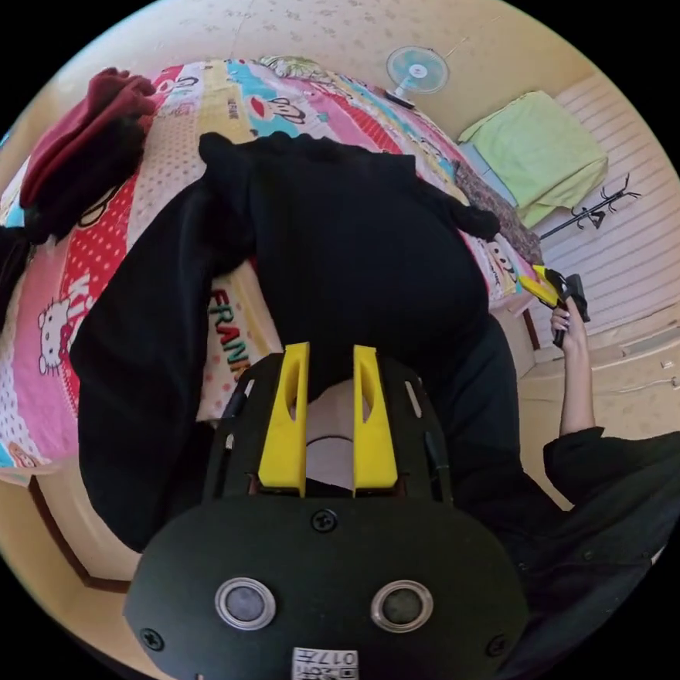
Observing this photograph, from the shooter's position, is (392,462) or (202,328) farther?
(202,328)

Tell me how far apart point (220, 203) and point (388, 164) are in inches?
13.94

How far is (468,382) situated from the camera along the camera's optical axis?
372 millimetres

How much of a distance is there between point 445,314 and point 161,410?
0.394 m

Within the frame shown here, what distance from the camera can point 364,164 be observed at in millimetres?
350

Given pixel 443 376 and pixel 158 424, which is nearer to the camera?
pixel 158 424

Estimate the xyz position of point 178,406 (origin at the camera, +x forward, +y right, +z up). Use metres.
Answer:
(0.151, -0.139, -0.056)

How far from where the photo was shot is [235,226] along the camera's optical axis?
0.209 m

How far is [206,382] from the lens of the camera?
17.7 cm

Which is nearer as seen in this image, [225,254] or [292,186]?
[225,254]

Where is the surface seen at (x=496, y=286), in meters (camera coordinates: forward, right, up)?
(0.460, 0.394, 0.139)

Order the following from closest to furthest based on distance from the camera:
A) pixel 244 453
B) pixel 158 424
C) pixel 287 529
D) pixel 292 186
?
pixel 287 529, pixel 244 453, pixel 158 424, pixel 292 186

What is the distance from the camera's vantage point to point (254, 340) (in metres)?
0.201

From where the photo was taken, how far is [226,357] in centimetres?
18.6

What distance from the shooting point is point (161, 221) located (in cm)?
16.5

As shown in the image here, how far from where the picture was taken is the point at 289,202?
245 mm

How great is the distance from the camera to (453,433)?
0.341m

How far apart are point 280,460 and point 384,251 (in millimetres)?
290

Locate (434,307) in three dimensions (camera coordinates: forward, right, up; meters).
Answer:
(0.319, 0.147, 0.052)

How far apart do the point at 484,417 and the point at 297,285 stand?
376 mm

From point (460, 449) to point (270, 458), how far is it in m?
0.370

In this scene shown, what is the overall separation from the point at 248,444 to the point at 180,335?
138mm

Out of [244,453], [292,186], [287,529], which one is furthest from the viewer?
[292,186]
